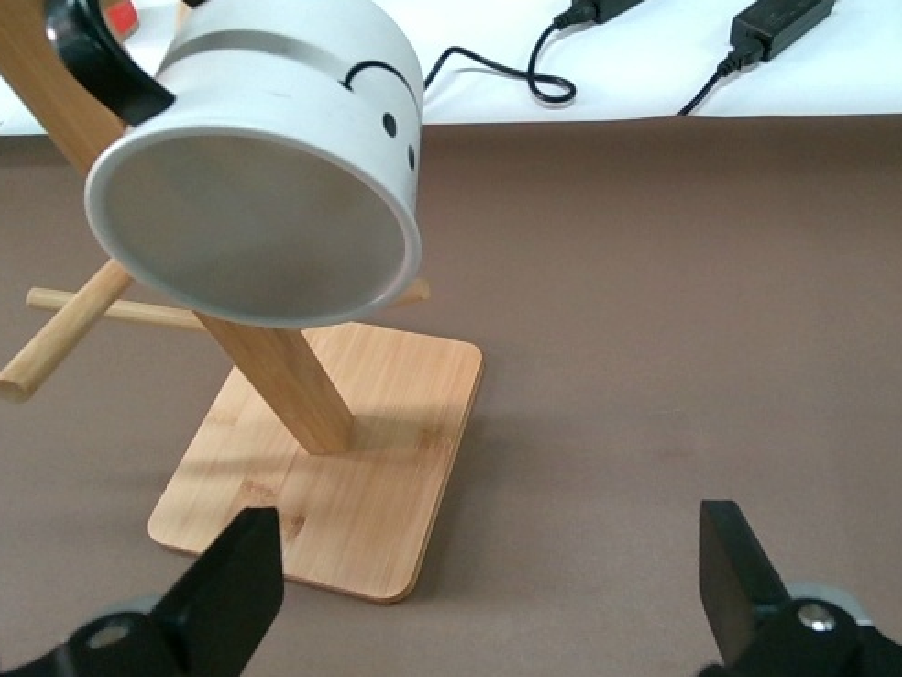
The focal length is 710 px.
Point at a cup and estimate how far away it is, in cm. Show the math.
Pixel: (253, 189)
Endpoints: (113, 144), (419, 147)
Apparent span = √((419 − 113)² + (147 − 144)²) = 306 px
Physical span ≈ 8.7 cm
Distance from the camera = focal length × physical span / apparent span = 710 × 8.7 / 306 = 20.2 cm
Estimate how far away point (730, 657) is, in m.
0.12
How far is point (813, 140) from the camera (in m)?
0.58
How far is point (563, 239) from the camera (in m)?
0.53
